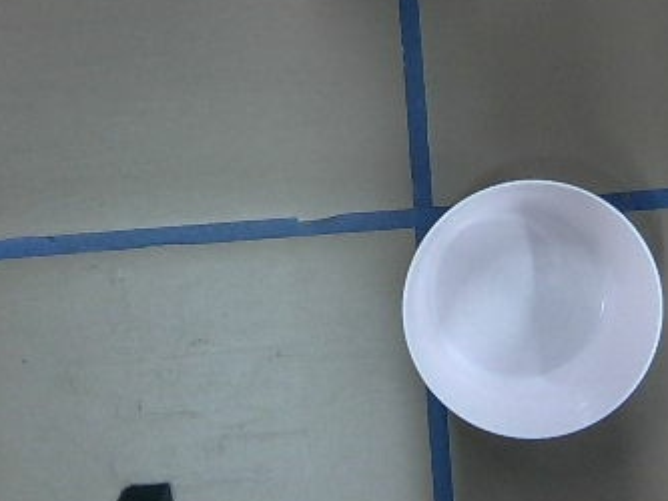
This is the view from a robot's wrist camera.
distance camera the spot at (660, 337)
18.7in
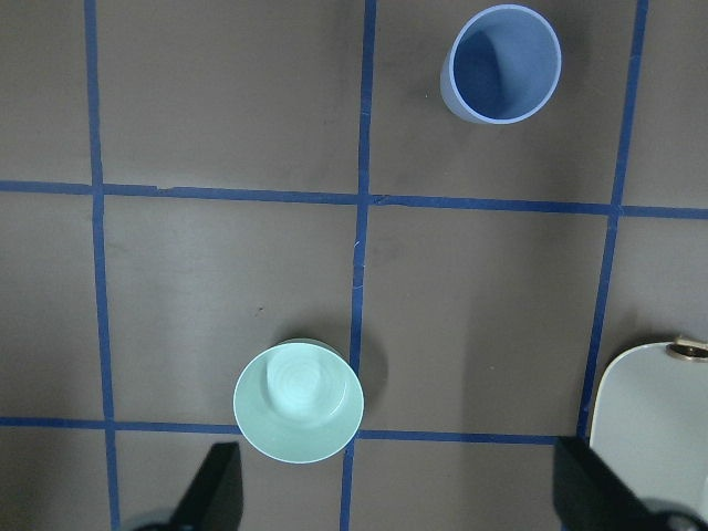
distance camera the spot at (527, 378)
20.5in
